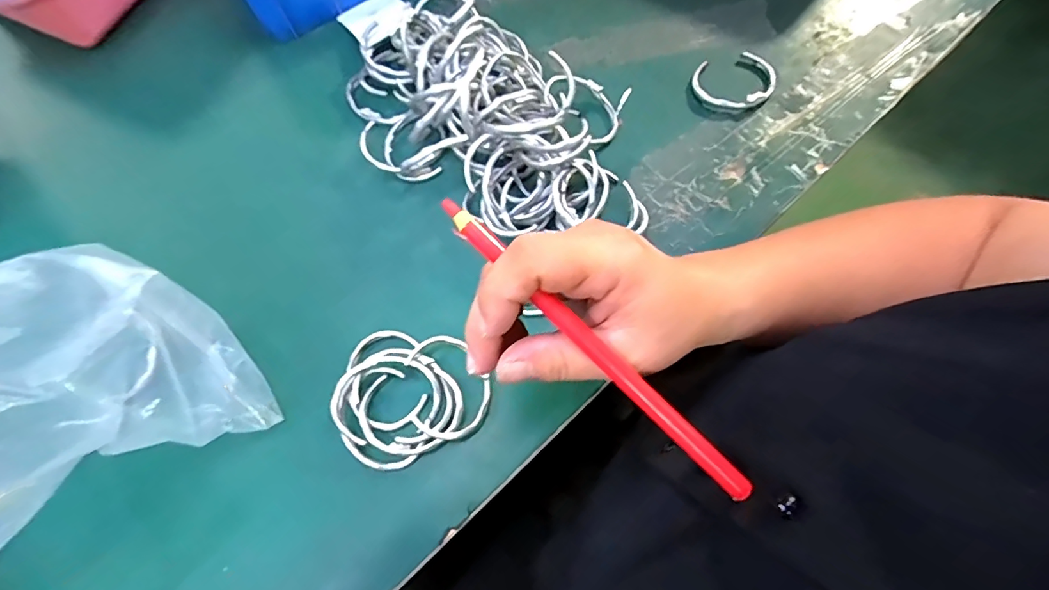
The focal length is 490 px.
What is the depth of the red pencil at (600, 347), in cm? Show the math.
Edge pixels: (443, 200), (749, 497)
True size across the line of sight ≈ 17.0 cm
Size in the image = √((749 - 443)² + (497 - 200)²) = 426 px
Distance from the camera = focal length · true size / size in the image = 490 · 17.0 / 426 = 19.6 cm
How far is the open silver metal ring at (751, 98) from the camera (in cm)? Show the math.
Edge pixels: (692, 93), (776, 73)
True size across the line of sight ≈ 7.1 cm
Size in the image = √((776 - 692)² + (93 - 73)²) = 86 px
Distance from the camera = focal length · true size / size in the image = 490 · 7.1 / 86 = 40.5 cm
